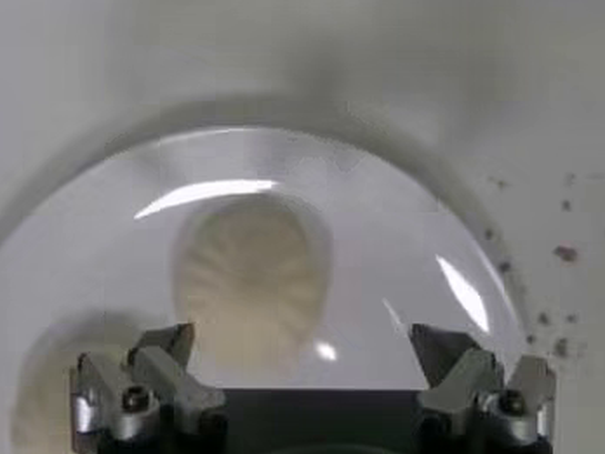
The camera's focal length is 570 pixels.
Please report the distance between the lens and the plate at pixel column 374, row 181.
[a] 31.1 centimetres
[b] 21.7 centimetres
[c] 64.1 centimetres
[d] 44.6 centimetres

[a]

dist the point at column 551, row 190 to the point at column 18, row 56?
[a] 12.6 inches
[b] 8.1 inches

[a]

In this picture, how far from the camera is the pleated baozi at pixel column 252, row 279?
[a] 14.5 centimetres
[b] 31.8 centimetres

[b]

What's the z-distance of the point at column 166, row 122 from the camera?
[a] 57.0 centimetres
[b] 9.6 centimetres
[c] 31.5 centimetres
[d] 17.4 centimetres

[c]

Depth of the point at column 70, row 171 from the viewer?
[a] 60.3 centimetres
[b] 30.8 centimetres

[b]

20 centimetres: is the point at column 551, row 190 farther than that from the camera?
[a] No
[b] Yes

[b]

